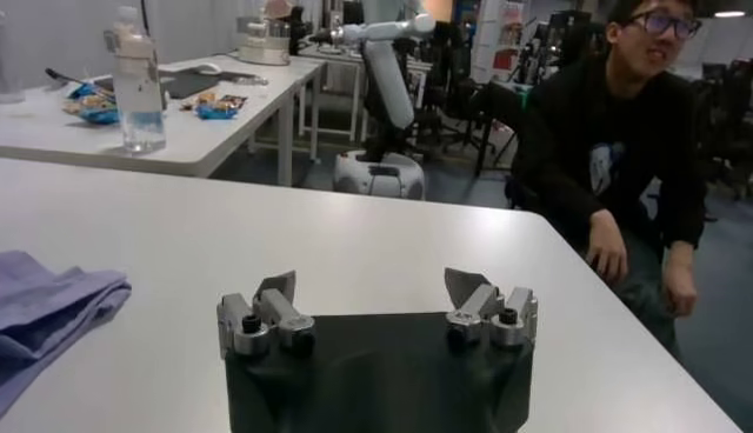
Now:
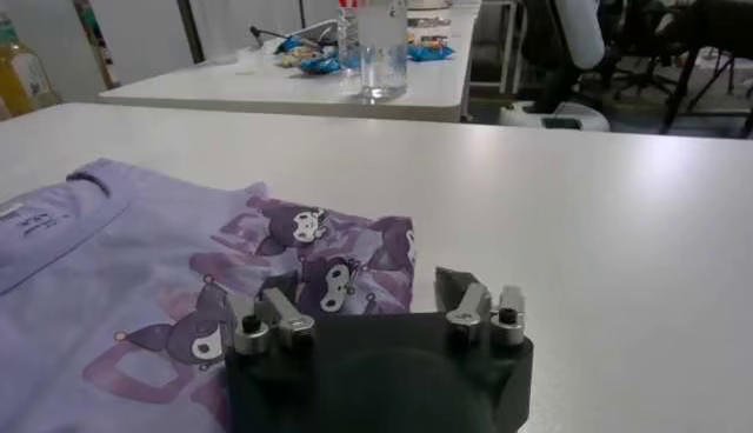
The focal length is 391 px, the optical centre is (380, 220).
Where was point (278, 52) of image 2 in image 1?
[70, 97]
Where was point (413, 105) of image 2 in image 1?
[160, 160]
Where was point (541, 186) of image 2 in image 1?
[200, 224]
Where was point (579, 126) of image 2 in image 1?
[397, 175]
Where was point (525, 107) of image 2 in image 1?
[358, 156]
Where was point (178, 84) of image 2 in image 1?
out of view
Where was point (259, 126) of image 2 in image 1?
[1, 170]
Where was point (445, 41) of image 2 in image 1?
[243, 102]
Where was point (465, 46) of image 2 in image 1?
[257, 108]
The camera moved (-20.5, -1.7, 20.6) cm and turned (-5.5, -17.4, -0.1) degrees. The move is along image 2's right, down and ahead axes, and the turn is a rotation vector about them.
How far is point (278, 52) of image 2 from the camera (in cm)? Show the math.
Same point in image 1: (70, 97)
Lens distortion: small
With the camera's turn undone = (70, 97) rotated by (5.5, 17.4, 0.1) degrees = (224, 78)
Shift in x = 224 − 278 = -54 px
Pixels from centre = 224 − 380 = -156 px
Depth = (focal length × move right − pixels from centre × move ahead) / shift = (391 × (-20.5) − (-156) × 20.6) / (-54) = (-8015.5 − (-3213.6)) / (-54) = -4801.9 / (-54) = 88.9 cm
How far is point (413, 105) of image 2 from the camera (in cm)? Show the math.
Same point in image 1: (160, 160)
Lens distortion: small
With the camera's turn undone = (160, 160) rotated by (5.5, 17.4, 0.1) degrees = (295, 129)
Shift in x = 295 − 413 = -118 px
Pixels from centre = 295 − 380 = -85 px
Depth = (focal length × move right − pixels from centre × move ahead) / shift = (391 × (-20.5) − (-85) × 20.6) / (-118) = (-8015.5 − (-1751)) / (-118) = -6264.5 / (-118) = 53.1 cm
